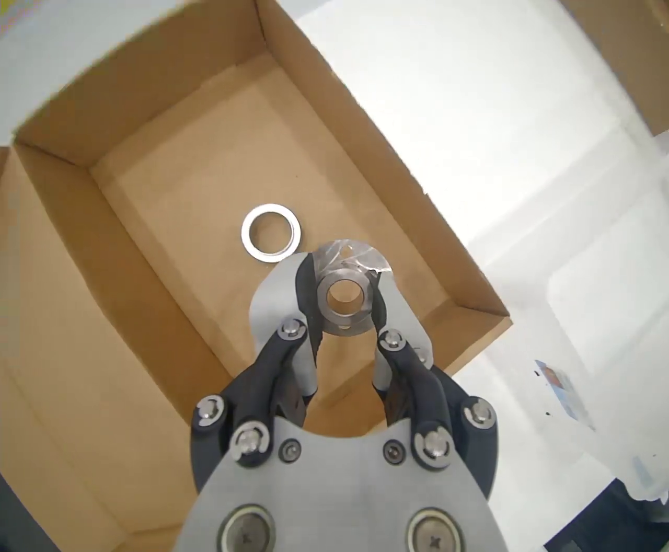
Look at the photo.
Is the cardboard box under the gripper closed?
No, the box is open at the top.
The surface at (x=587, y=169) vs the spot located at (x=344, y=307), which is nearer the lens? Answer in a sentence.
Comparing the surface at (x=587, y=169) with the spot located at (x=344, y=307), the nearer to the camera is the spot located at (x=344, y=307).
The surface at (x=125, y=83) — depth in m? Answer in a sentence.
In camera coordinates, the surface at (x=125, y=83) has a depth of 0.175m.
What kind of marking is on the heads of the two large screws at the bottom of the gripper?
A cross-shaped recess
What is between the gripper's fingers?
A round metal part with a hole through its center is between the fingers.
